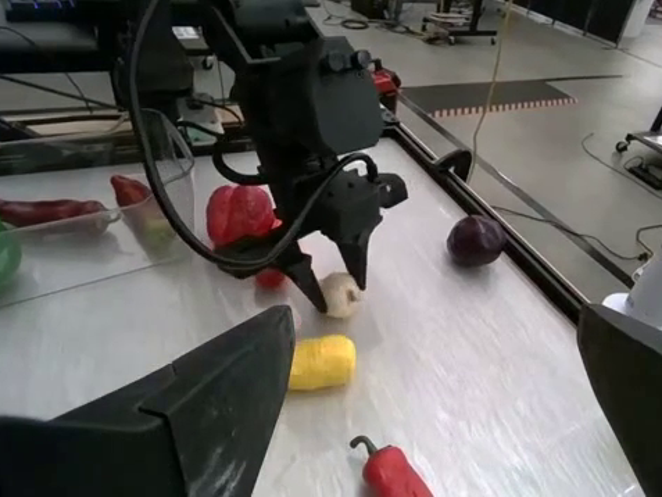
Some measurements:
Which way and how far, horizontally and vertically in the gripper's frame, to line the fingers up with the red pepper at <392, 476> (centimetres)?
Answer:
left by 1.4 cm, down by 20.3 cm
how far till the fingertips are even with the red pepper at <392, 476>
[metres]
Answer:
0.143 m
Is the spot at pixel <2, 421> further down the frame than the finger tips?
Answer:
yes
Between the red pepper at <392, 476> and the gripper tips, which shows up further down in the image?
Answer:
the red pepper at <392, 476>
